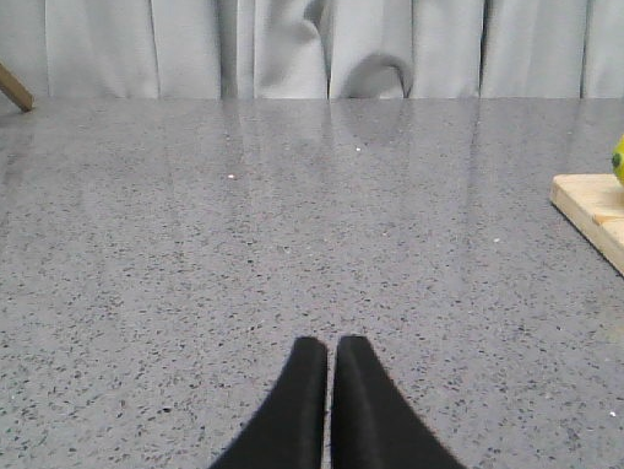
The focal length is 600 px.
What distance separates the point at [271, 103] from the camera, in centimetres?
68.9 centimetres

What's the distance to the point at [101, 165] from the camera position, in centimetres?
50.2 centimetres

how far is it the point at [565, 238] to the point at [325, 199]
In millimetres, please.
160 millimetres

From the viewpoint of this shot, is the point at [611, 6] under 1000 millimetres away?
yes

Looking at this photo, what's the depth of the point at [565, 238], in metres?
0.364 metres

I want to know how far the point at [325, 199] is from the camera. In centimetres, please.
42.7 centimetres

